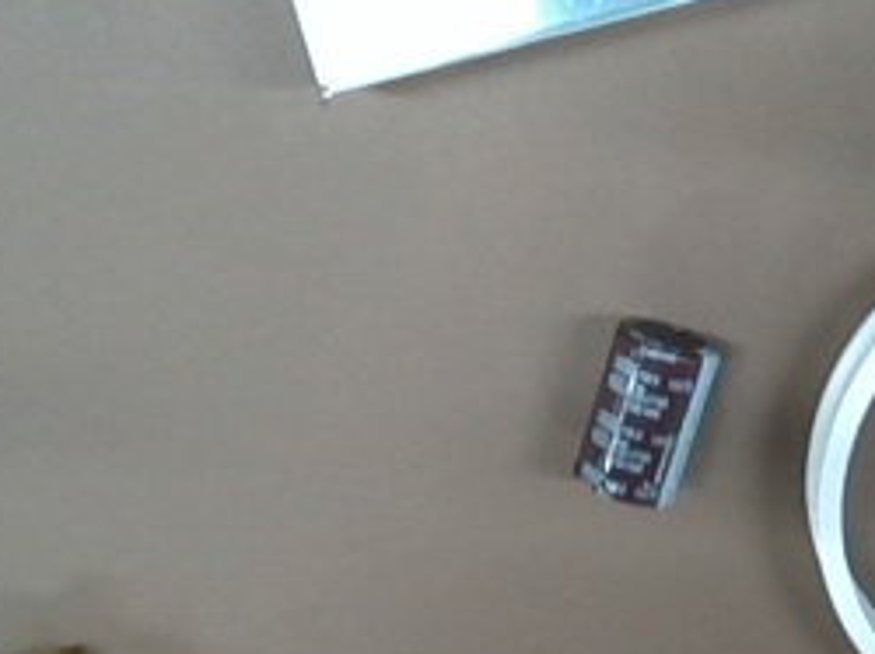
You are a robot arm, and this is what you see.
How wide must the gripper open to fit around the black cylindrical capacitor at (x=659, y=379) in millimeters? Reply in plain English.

The black cylindrical capacitor at (x=659, y=379) has a width of 28 mm.

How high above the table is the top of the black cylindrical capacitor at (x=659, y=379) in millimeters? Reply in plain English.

The top of the black cylindrical capacitor at (x=659, y=379) is 29 mm above the table.

